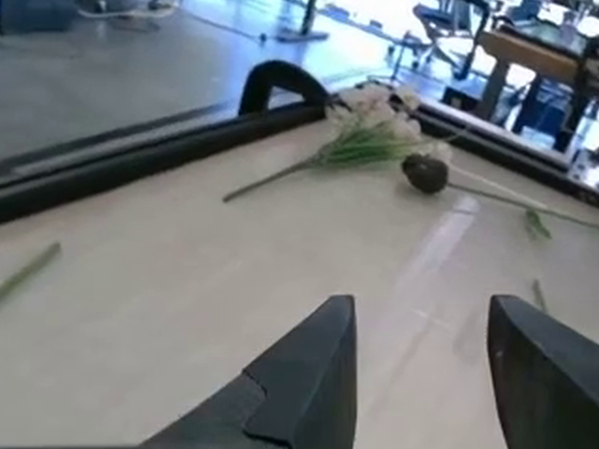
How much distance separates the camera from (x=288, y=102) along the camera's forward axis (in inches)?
28.69

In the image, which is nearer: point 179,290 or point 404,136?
point 179,290

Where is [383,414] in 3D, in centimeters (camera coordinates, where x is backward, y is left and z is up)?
(-34.5, -4.9, -10.8)

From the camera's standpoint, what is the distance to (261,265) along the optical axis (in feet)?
1.486

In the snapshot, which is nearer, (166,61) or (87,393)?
(87,393)

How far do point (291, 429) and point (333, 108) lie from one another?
68.9cm

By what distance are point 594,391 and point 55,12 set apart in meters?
3.750

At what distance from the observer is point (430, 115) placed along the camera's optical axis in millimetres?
791

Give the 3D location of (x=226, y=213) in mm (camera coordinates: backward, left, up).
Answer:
(-510, 58, 9)

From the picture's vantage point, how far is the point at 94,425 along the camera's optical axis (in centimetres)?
29.6

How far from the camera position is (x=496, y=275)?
52.8 cm

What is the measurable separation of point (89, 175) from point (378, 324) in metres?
0.246

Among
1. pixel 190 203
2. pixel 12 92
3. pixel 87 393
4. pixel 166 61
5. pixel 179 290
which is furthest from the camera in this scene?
pixel 166 61

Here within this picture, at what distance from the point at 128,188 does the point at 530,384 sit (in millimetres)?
462

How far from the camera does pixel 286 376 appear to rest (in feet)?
0.246

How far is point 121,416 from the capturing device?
30.4 centimetres

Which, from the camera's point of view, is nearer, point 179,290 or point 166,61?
point 179,290

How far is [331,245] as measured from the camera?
0.509m

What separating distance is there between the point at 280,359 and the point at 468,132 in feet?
2.416

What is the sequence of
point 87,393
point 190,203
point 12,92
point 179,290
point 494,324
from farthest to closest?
point 12,92
point 190,203
point 179,290
point 87,393
point 494,324

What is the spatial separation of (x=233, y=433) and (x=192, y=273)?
36.8 cm

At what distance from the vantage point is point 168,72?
10.790ft

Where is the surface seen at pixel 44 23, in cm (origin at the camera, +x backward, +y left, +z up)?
(-334.7, 133.4, 106.2)
